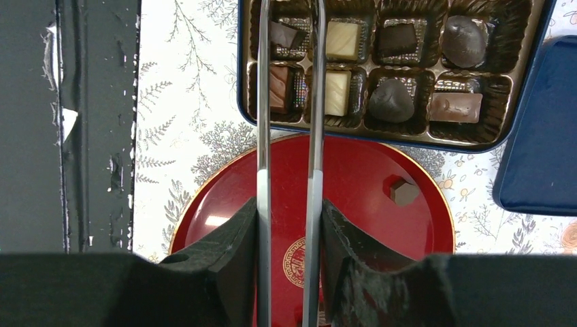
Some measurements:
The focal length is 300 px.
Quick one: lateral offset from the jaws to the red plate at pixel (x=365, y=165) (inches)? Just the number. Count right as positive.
+3.0
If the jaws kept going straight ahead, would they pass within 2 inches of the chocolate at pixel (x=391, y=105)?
no
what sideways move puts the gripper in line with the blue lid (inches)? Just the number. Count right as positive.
+11.1
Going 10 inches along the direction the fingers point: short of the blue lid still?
no
